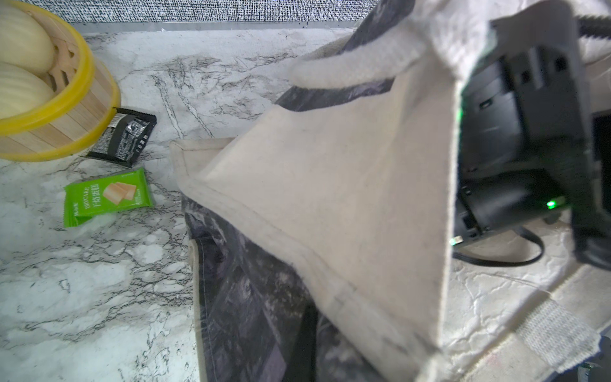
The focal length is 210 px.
A ruler laid along the black packet near (x=124, y=137) would read about 2.8 inches.
The z-distance from the camera to the green packet near (x=107, y=196) is 9.8 inches.
The black packet near (x=124, y=137) lies at roughly 10.5 inches from the camera.
The distance from the black packet near (x=124, y=137) to the green packet near (x=107, y=196) is 2.8 inches.
